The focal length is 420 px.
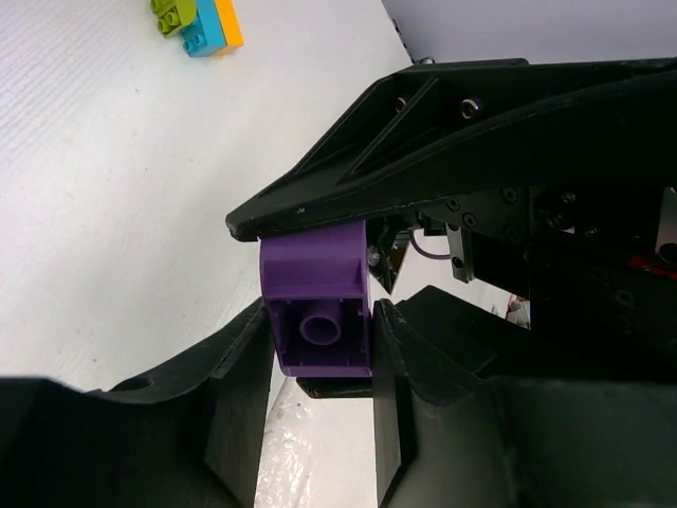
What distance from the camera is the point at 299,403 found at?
47.5 centimetres

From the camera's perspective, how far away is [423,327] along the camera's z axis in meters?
0.152

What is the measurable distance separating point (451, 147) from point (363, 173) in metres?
0.029

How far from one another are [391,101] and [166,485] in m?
0.134

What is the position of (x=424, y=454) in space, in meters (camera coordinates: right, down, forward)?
(0.013, 0.028, 0.059)

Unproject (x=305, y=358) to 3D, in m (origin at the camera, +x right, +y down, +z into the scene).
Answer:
(-0.010, 0.033, 0.141)

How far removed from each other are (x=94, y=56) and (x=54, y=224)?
130mm

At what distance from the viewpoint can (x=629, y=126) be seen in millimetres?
86

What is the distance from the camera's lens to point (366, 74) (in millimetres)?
562

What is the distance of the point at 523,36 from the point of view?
0.609 metres

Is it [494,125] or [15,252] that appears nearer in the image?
[494,125]

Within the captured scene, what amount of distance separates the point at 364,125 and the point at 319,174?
0.028m

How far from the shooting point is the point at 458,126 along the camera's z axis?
132 mm

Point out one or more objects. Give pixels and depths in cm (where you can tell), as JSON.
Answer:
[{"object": "lime green lego", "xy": [171, 16]}, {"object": "purple lego", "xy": [318, 302], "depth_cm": 13.5}]

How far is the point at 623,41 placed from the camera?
0.564m

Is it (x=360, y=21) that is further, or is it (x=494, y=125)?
(x=360, y=21)

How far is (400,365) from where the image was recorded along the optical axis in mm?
87

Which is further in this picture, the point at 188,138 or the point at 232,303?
the point at 232,303
